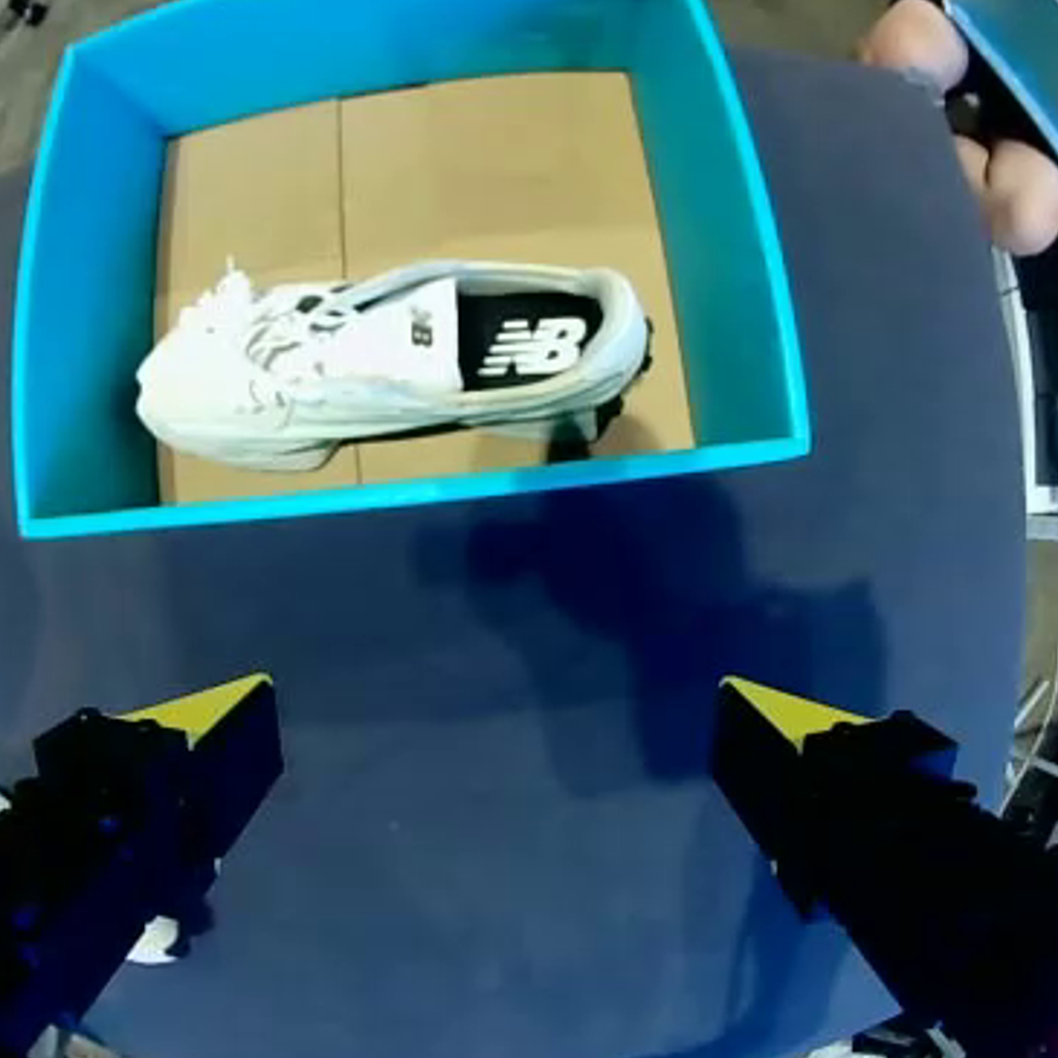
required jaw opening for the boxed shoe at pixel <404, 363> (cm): 8
